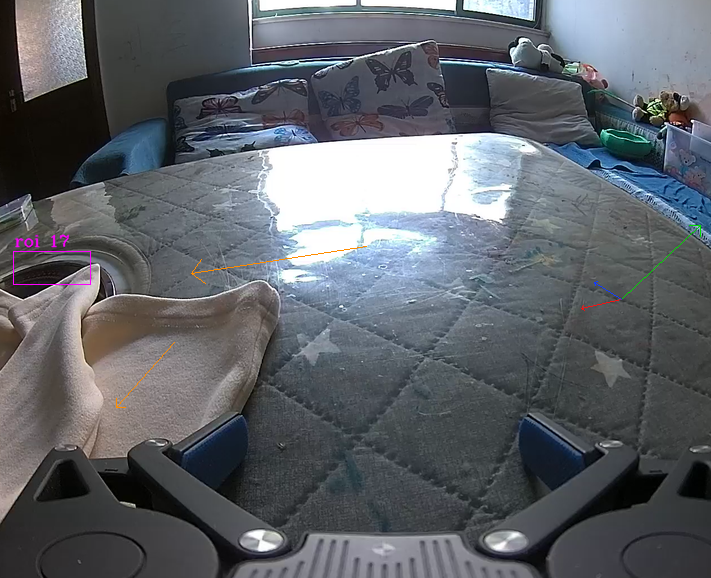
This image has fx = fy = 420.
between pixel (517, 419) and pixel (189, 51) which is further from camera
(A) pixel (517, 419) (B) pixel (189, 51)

B

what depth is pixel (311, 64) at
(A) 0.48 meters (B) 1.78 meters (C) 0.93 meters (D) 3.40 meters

B

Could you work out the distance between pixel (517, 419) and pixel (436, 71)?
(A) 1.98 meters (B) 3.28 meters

A

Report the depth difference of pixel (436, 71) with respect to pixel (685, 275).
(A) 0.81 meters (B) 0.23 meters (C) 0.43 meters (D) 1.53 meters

D

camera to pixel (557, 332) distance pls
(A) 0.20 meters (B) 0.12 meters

A

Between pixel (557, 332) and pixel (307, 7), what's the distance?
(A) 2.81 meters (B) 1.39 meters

A

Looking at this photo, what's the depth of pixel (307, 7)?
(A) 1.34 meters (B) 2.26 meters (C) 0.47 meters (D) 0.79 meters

B

